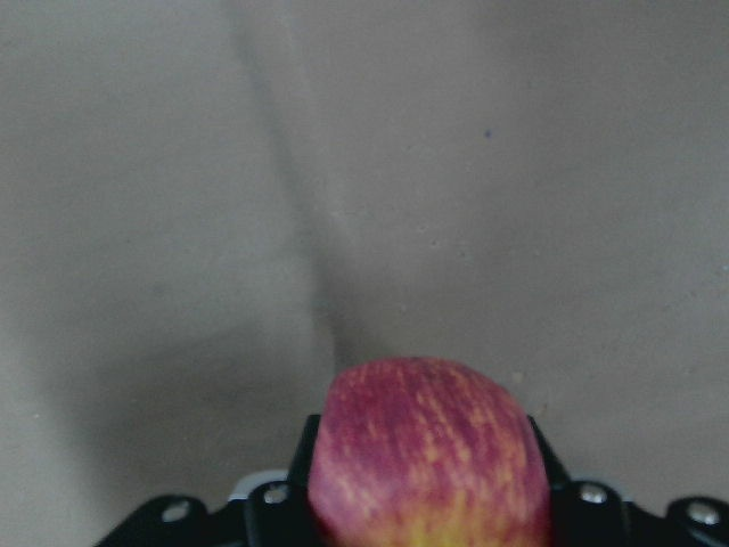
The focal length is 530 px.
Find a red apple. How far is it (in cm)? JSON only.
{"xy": [428, 458], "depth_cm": 10.1}
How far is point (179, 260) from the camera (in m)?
0.161
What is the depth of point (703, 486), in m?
0.171
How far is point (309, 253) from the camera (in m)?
0.161
